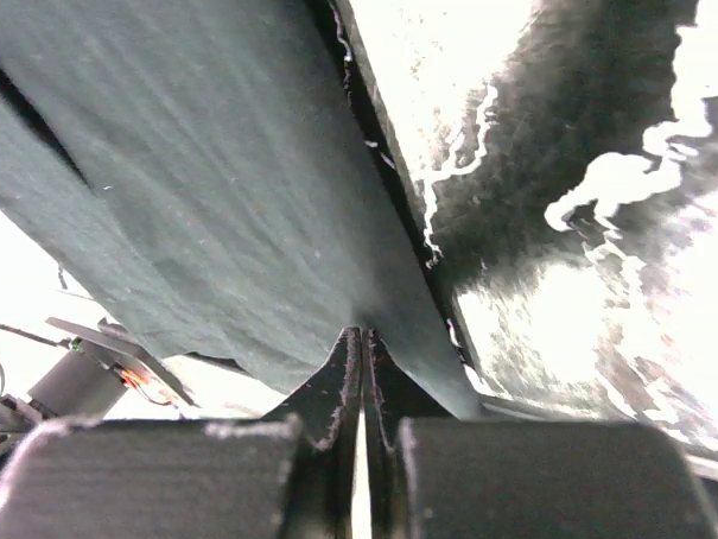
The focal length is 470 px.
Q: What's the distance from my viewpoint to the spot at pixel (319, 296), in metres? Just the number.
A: 0.152
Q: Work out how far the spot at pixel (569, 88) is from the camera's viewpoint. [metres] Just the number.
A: 0.072
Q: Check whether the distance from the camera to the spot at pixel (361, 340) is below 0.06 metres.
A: no
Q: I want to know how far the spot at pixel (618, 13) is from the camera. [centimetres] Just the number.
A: 6.2
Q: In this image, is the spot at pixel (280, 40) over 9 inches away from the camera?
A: no
